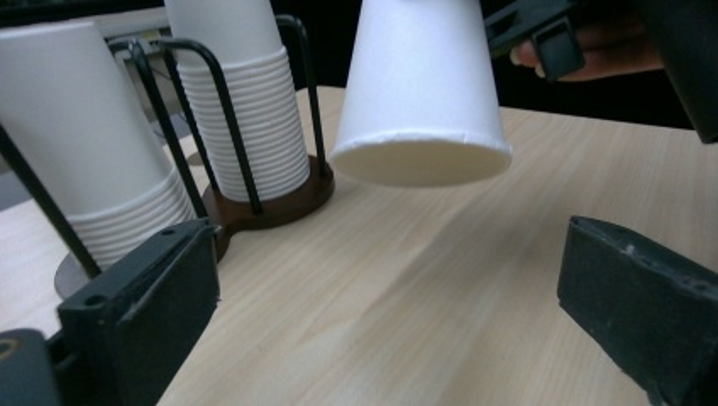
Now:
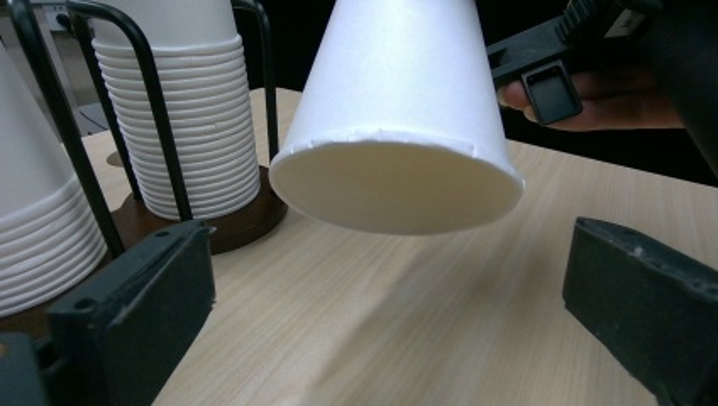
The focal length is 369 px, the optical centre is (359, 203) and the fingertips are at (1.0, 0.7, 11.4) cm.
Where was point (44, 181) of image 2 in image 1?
[153, 174]
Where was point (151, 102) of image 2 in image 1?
[224, 109]
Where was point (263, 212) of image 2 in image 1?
[313, 191]
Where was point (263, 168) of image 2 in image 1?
[312, 157]
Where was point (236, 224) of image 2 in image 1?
[290, 202]
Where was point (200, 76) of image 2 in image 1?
[257, 84]
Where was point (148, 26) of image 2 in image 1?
[216, 48]
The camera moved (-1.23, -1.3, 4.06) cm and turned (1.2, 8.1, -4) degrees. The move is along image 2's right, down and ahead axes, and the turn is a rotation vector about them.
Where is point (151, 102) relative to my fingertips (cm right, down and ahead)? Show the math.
In image 1: (224, 109)
Lens distortion: small
Without the rotation = (224, 109) rotated by (-1.2, -8.1, 4) degrees = (169, 100)
Disparity in x = 169 - 151 = 18 px
Pixels from centre = 169 - 359 = -190 px
Depth = (focal length * move right - pixels from centre * move ahead) / disparity = (369 * (-1.23) - (-190) * 4.06) / 18 = (-453.87 - (-771.4)) / 18 = 317.53 / 18 = 17.6 cm
Right of the camera = (x - centre x) * depth / focal length = (151 - 359) * 17.6 / 369 = -9.9 cm
Down from the camera = (y - centre y) * depth / focal length = (102 - 203) * 17.6 / 369 = -4.8 cm
From the fingertips = (right, down, depth) - fingertips = (-9.9, -4.8, 17.6) - (1.0, 0.7, 11.4) = (-10.9, -5.5, 6.2) cm
Between the fingers? no
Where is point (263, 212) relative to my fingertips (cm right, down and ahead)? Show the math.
In image 1: (313, 191)
Lens distortion: small
Without the rotation = (313, 191) rotated by (-1.2, -8.1, 4) degrees = (260, 193)
Disparity in y = 193 - 212 = -19 px
Pixels from centre = 193 - 203 = -10 px
Depth = (focal length * move down - pixels from centre * move ahead) / disparity = (369 * (-1.3) - (-10) * 4.06) / (-19) = (-479.7 - (-40.6)) / (-19) = -439.1 / (-19) = 23.1 cm
Right of the camera = (x - centre x) * depth / focal length = (263 - 359) * 23.1 / 369 = -6.0 cm
Down from the camera = (y - centre y) * depth / focal length = (212 - 203) * 23.1 / 369 = 0.6 cm
From the fingertips = (right, down, depth) - fingertips = (-6.0, 0.6, 23.1) - (1.0, 0.7, 11.4) = (-7.0, -0.1, 11.7) cm
Between the fingers? no
